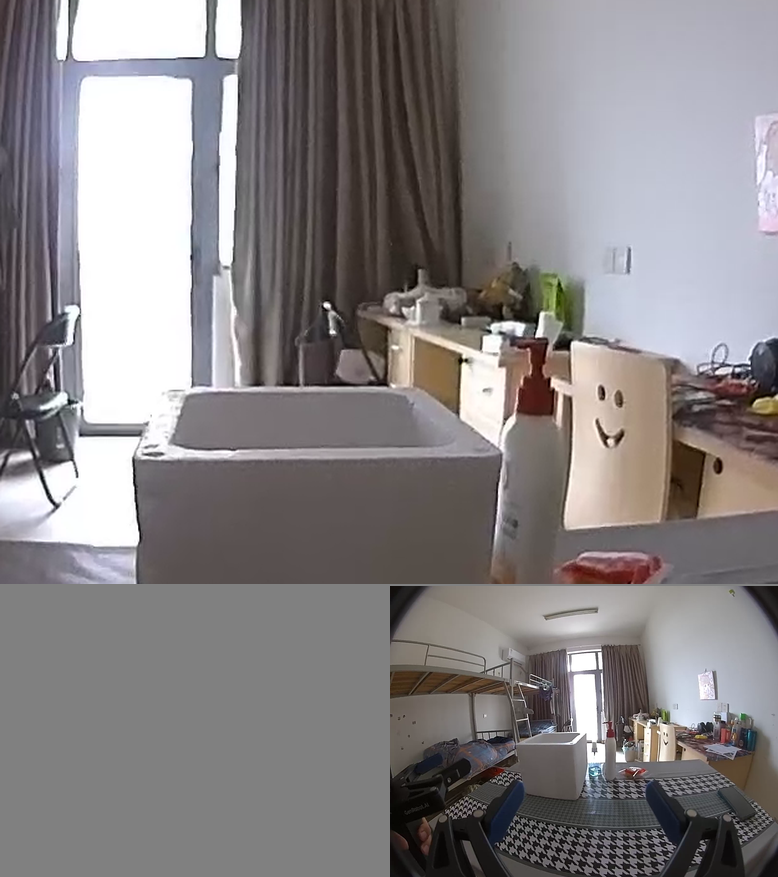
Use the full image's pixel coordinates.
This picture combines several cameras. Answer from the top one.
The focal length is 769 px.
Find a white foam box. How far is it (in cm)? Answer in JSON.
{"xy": [316, 573], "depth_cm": 34.4}
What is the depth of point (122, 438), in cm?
400.1
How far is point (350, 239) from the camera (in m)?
3.888
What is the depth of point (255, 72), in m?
3.719
